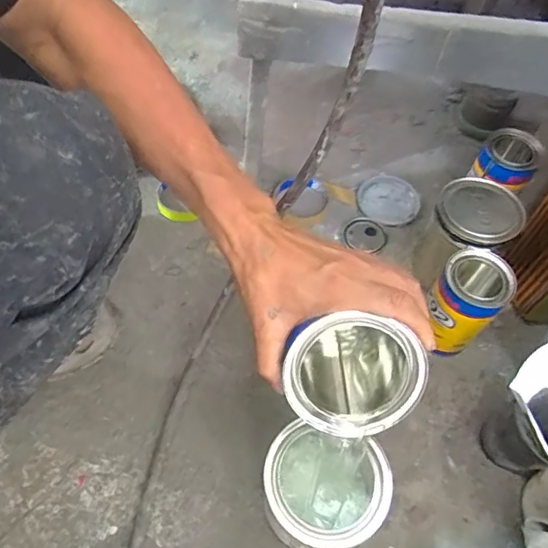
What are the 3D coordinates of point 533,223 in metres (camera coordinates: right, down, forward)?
(0.320, -0.063, 0.622)

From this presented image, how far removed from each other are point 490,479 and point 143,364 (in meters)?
0.415

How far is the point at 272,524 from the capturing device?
509 millimetres

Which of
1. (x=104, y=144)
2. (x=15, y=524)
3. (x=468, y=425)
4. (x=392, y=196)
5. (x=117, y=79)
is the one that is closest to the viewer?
(x=104, y=144)

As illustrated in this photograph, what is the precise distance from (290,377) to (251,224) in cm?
11.9

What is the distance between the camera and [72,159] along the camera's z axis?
9.93 inches

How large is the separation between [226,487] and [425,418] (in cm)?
24.0

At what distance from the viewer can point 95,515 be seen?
51.1cm

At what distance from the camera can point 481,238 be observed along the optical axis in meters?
0.577

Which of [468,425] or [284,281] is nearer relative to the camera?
[284,281]

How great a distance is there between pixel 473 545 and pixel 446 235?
1.084ft

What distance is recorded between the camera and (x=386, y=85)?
2.838 ft

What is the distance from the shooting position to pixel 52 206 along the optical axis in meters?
0.248

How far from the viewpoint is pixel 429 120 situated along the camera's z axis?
2.834ft

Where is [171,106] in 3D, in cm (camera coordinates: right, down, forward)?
(-7.4, -12.1, 35.6)

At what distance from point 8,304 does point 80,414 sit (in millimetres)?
322

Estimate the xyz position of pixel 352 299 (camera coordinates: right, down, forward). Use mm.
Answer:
(54, 17, 341)

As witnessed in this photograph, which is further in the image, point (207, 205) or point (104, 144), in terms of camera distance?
point (207, 205)

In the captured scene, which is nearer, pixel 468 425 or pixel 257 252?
pixel 257 252

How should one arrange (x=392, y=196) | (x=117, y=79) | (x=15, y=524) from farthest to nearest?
1. (x=392, y=196)
2. (x=15, y=524)
3. (x=117, y=79)

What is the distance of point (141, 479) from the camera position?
532 millimetres

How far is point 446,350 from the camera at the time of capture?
60.3cm

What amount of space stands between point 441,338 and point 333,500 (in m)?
0.221
